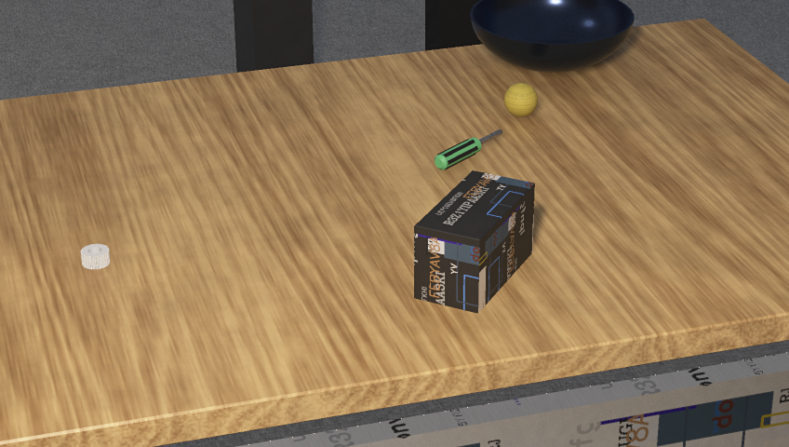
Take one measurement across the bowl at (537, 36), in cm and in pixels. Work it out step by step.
Actual size ≈ 17.5 cm
Edges: (477, 36), (627, 36)
Apparent size = 627 − 477 = 150 px
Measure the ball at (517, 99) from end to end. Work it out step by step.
Actual size ≈ 3.6 cm
Edges: (504, 99), (537, 99)
Apparent size = 537 − 504 = 33 px
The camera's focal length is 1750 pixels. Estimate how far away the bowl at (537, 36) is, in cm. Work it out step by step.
Distance = focal length × actual size ÷ apparent size = 1750 × 17.5 ÷ 150 = 204.2 cm
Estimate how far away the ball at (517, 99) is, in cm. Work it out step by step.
Distance = focal length × actual size ÷ apparent size = 1750 × 3.6 ÷ 33 = 190.9 cm
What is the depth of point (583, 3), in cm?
216.5
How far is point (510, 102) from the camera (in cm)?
194.3
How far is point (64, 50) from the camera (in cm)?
454.0
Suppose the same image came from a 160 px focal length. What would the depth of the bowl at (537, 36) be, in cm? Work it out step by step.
Distance = focal length × actual size ÷ apparent size = 160 × 17.5 ÷ 150 = 18.7 cm
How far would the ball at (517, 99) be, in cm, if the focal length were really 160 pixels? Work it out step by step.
Distance = focal length × actual size ÷ apparent size = 160 × 3.6 ÷ 33 = 17.5 cm
